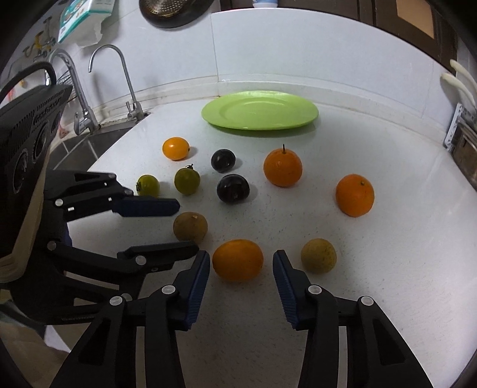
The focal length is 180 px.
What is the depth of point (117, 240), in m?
0.159
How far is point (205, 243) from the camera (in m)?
0.154
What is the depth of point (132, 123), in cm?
43.4
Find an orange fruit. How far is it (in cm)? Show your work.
Location: (237, 259)
Edge pixels: (235, 239), (240, 282)
Size in pixels = √((240 − 235)² + (282 − 239)²) = 43 px
Actual size ≈ 2.9 cm
Distance = focal length × actual size ÷ size in pixels = 180 × 2.9 ÷ 43 = 12.1 cm
